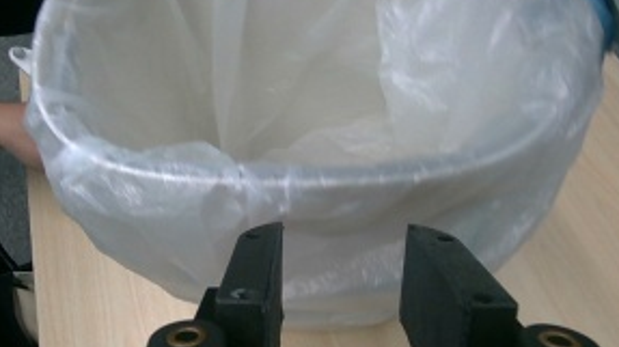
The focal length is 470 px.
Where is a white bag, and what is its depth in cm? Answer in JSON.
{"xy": [350, 102], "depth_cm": 35.8}
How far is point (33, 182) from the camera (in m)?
0.438
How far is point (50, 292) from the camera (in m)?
0.390
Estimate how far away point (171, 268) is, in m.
0.182
